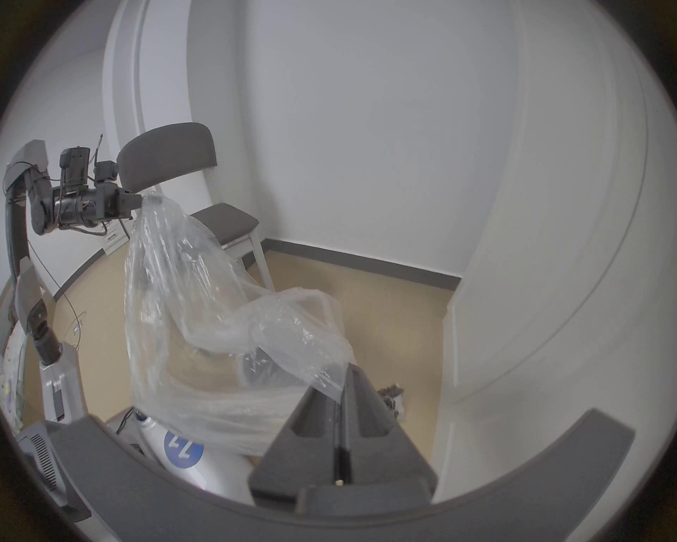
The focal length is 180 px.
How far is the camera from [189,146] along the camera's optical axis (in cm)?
47.8

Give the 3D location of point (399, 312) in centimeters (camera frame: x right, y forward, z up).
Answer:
(26.4, 76.5, -18.1)

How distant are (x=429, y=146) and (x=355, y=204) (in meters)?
0.379

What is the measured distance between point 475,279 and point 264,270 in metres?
0.673

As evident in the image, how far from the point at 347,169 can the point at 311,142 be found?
194 mm

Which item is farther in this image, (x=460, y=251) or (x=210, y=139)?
(x=460, y=251)

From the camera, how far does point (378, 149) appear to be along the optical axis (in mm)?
600

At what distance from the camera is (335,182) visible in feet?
2.432

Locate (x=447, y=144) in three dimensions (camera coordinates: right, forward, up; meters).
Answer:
(0.378, 0.498, 0.440)

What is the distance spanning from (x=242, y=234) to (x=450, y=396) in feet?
2.418

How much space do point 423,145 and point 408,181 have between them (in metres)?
0.146

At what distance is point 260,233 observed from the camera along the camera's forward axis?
1.049 meters

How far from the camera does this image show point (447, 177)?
1.863 feet

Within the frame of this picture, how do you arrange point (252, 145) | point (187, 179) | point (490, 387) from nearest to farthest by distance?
1. point (490, 387)
2. point (187, 179)
3. point (252, 145)

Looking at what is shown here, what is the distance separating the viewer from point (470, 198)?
22.65 inches

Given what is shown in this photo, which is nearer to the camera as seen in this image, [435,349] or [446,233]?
[435,349]

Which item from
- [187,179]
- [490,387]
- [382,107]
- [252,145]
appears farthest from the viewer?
[252,145]

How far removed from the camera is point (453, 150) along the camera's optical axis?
0.501 m

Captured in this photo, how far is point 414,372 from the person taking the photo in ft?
1.850

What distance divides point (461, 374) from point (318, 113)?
996 mm

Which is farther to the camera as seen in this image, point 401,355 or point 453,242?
point 453,242

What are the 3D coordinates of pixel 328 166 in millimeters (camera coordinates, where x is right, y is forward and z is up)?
(-46, 709, 442)

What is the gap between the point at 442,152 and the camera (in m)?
0.522
